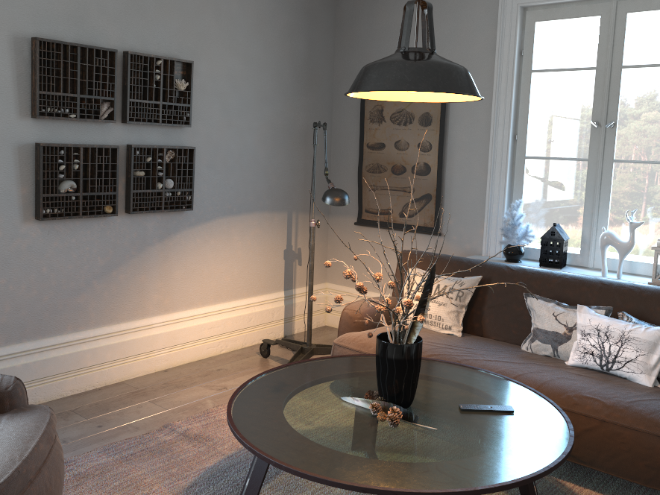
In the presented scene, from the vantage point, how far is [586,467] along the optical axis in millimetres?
3142

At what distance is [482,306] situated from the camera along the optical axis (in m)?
3.90

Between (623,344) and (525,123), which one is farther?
(525,123)

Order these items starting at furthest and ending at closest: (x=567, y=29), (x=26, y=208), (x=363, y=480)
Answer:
(x=567, y=29) > (x=26, y=208) > (x=363, y=480)

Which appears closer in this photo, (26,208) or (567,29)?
(26,208)

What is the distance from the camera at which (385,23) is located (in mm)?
4938

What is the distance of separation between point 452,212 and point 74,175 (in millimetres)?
2517

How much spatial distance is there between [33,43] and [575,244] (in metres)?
3.36

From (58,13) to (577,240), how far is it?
3.33 metres

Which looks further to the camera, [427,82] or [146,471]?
[146,471]

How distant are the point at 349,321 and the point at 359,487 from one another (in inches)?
77.8

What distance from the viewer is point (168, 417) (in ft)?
11.8

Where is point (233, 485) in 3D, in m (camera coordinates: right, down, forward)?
(-0.42, 1.02, 2.86)

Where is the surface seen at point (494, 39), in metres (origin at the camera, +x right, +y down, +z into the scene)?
(1.10, -1.39, 4.38)

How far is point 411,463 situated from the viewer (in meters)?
2.11

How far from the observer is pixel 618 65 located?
393 cm

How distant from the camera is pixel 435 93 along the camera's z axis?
2582 mm

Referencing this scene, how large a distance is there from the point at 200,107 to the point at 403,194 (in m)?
1.60

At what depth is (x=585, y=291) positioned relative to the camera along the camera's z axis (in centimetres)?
354

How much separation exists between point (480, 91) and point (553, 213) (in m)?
0.97

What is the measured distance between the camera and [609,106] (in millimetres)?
3982

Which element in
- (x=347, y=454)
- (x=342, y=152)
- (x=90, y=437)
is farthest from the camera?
(x=342, y=152)

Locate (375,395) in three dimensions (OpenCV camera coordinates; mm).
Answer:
(178, 578, 2590)
